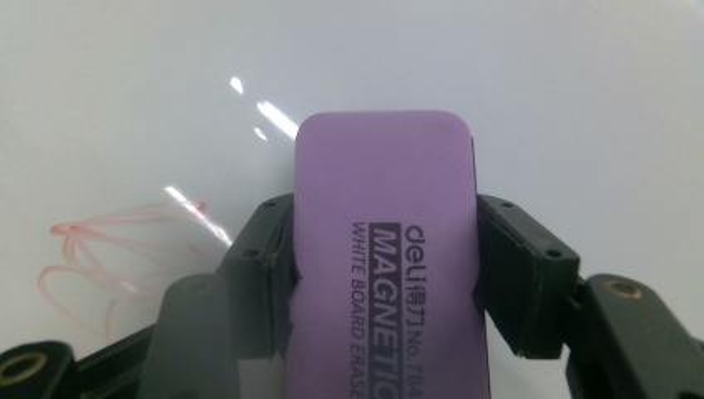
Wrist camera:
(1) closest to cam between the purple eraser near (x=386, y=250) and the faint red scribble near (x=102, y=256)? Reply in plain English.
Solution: The purple eraser, it seems.
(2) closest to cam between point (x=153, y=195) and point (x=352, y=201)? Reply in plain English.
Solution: Point (x=352, y=201), it seems.
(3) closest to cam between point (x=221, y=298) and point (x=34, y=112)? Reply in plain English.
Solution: Point (x=221, y=298), it seems.
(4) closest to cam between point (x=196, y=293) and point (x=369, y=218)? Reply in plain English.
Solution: Point (x=196, y=293), it seems.
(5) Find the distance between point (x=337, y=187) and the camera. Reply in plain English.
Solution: 88mm or so.
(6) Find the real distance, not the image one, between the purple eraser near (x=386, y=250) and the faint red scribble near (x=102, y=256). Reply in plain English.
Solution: It comes to 97mm.
